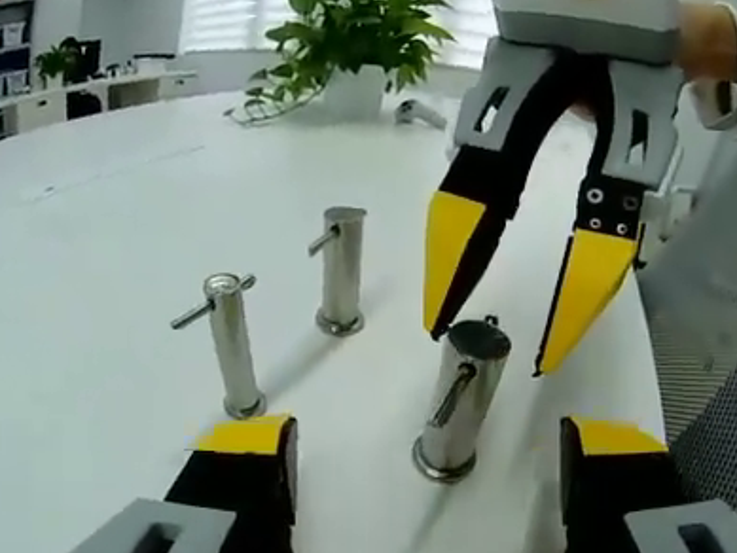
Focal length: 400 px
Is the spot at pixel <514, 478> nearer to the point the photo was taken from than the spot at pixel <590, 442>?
No.

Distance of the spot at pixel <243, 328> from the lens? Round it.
About 14cm.

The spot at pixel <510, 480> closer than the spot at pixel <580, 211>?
No.

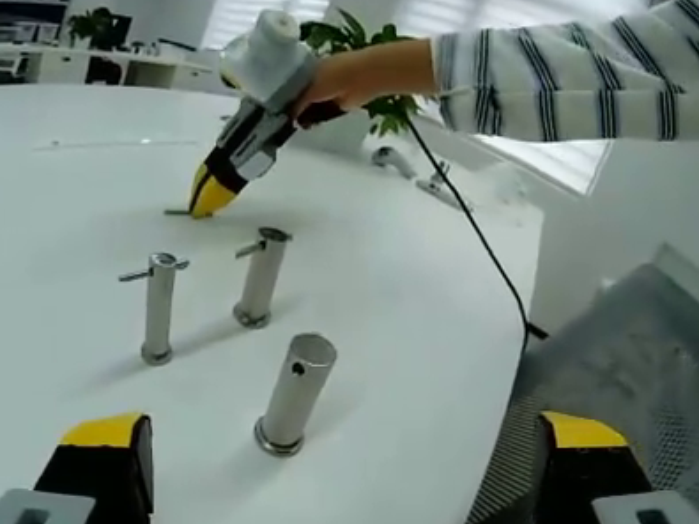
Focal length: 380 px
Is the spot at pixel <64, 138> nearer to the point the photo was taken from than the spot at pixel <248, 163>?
No.

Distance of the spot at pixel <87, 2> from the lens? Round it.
About 299cm.

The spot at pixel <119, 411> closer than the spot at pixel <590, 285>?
Yes.

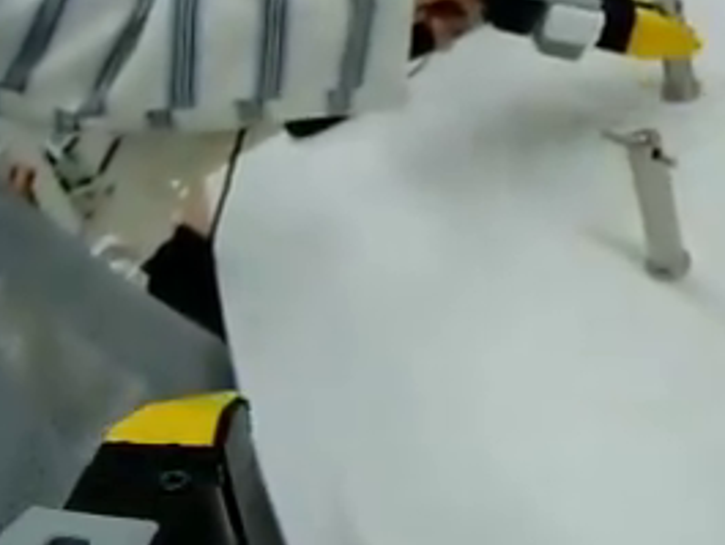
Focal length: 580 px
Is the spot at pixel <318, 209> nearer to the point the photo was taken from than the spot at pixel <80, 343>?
No.

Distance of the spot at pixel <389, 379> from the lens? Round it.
About 24cm.

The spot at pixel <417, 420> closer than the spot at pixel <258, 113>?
Yes.

